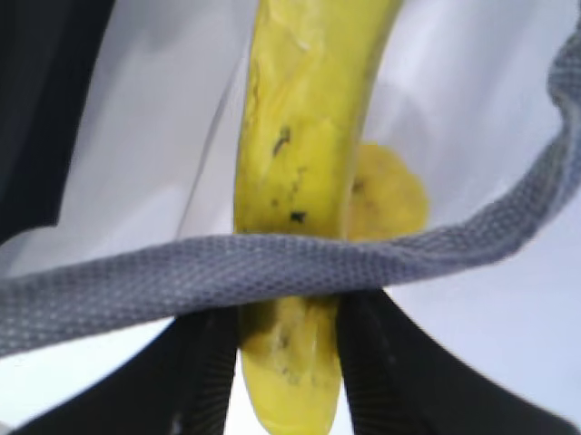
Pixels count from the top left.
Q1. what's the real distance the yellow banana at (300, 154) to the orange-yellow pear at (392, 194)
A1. 0.161 metres

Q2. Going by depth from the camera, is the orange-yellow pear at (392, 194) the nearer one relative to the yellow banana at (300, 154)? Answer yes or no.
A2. no

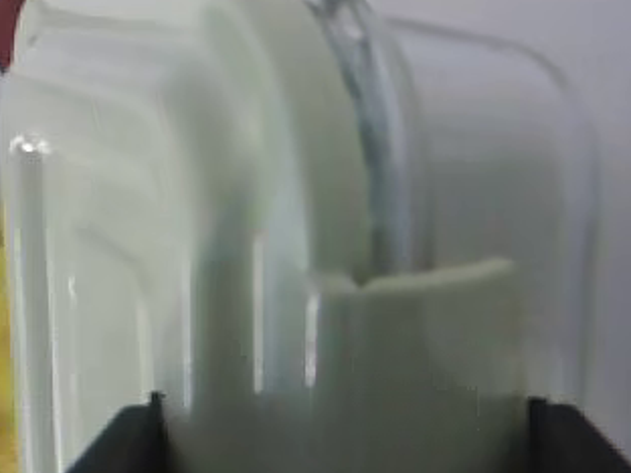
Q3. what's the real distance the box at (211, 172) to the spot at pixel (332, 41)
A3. 0.018 metres

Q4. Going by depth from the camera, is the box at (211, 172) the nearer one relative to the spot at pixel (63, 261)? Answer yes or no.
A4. yes

